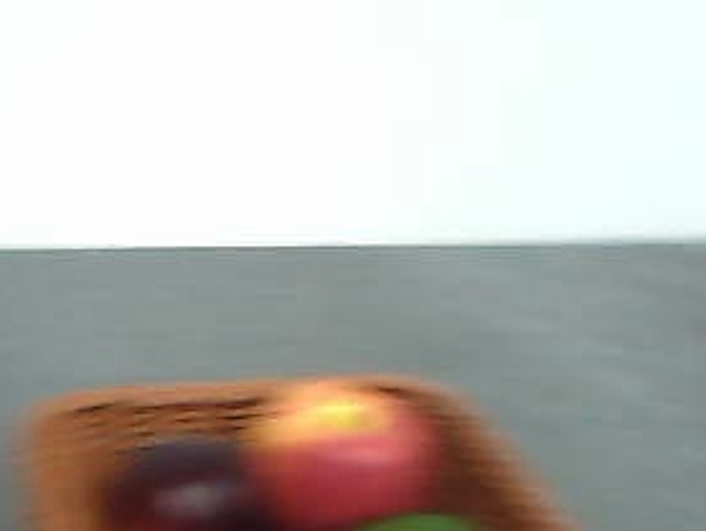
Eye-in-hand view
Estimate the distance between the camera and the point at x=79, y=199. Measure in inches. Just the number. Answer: 29.2
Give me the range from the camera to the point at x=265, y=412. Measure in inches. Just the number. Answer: 19.3
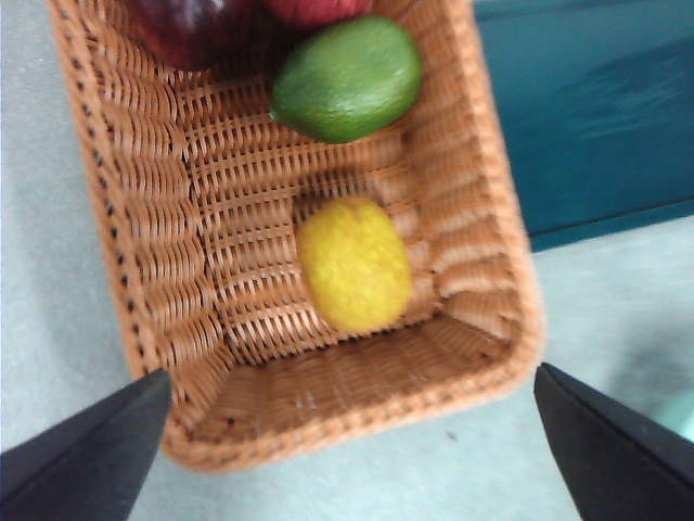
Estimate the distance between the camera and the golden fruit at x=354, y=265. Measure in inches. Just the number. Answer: 9.4
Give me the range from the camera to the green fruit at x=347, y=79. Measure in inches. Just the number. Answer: 9.5
